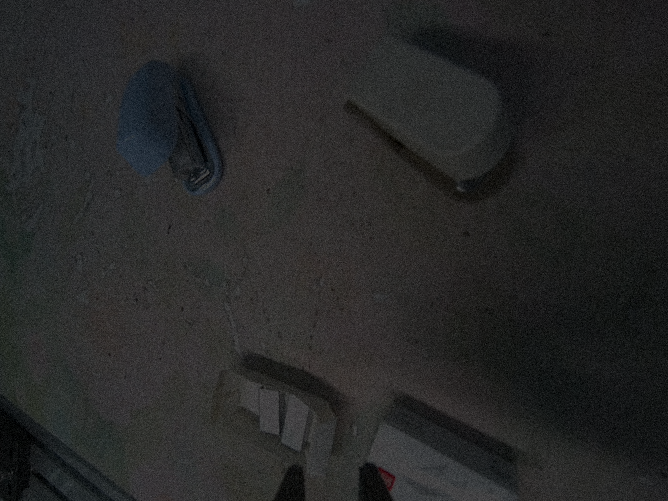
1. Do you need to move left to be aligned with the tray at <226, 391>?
Yes
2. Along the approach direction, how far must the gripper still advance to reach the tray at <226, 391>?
78 mm
